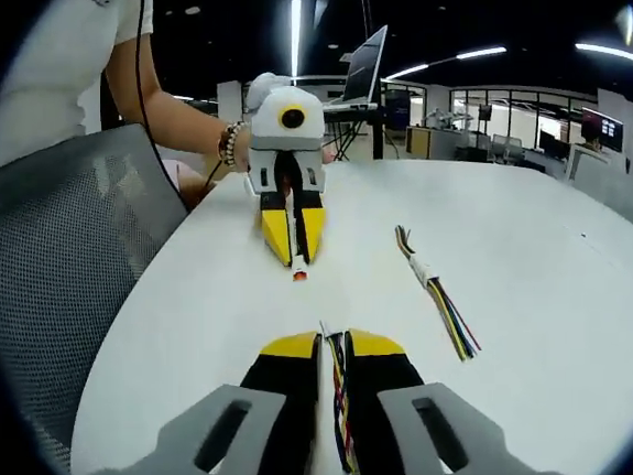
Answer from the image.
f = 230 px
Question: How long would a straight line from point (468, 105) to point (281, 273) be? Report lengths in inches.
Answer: 267.3 inches

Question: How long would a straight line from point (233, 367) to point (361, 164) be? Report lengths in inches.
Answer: 20.8 inches

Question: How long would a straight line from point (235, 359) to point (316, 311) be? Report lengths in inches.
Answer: 2.4 inches

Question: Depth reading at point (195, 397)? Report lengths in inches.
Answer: 3.5 inches

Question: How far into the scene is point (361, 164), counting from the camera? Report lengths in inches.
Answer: 21.5 inches

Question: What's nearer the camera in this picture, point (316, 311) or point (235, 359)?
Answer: Point (235, 359)

